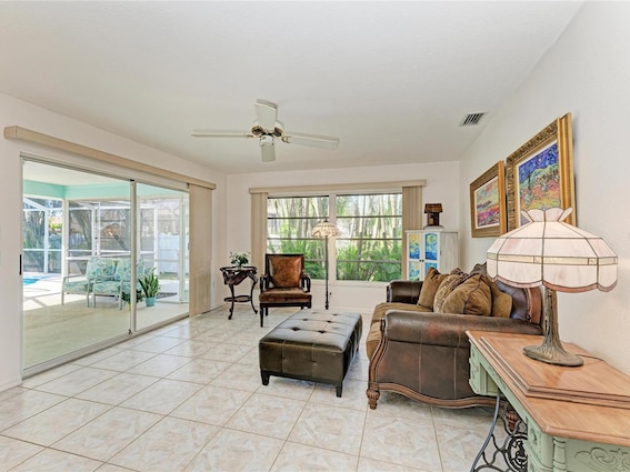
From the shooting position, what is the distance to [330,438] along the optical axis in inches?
76.2

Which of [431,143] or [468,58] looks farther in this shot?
[431,143]

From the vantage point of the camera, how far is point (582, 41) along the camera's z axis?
160 cm

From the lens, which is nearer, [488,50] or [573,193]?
[573,193]

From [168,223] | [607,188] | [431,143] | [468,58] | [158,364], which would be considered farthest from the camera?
[168,223]

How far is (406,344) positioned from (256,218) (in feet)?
13.0

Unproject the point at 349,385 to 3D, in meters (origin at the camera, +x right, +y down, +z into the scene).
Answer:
(0.30, 1.30, 2.63)

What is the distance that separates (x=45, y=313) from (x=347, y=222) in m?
4.19

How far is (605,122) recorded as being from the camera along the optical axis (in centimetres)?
144

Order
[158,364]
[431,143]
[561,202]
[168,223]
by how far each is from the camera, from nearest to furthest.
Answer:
[561,202], [158,364], [431,143], [168,223]

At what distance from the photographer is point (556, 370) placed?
4.04 ft

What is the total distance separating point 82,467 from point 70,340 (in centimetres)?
220

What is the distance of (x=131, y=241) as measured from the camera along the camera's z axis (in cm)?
393

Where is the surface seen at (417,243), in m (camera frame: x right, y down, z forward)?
(1.52, 0.12, 4.55)

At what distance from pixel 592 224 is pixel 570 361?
0.72 m

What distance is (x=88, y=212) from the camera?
363cm

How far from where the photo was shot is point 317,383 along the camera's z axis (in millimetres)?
2703

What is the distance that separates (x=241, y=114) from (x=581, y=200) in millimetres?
2669

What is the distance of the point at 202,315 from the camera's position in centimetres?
490

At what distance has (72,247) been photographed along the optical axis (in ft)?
11.2

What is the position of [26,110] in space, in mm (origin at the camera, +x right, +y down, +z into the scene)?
(-2570, -1116, 2674)

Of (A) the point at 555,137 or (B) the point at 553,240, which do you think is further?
(A) the point at 555,137

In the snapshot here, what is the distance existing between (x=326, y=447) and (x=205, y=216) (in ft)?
13.6
